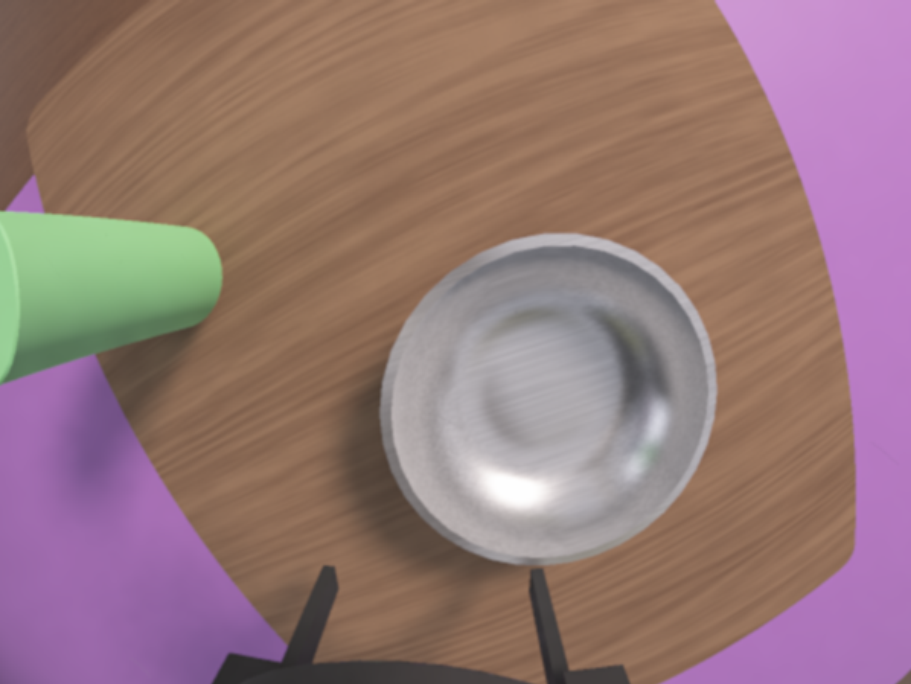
gap fingertips the bowl at (549,399) (mm) ... 69
in-plane offset from the gripper axis to the cylinder at (83,288) (mm; use signs: + is right and down) ... -69, -94
viewer distance to the cylinder at (83,288) (mm) ... 70
the point at (268,271) offset from gripper (L/R) (mm; positive means right) ... -53
the point at (651,63) sideways correction (mm; count right as positive) ... +76
the point at (832,20) vertical alignment error from the tool axis, hand camera (mm; use signs: + is down) ... -228
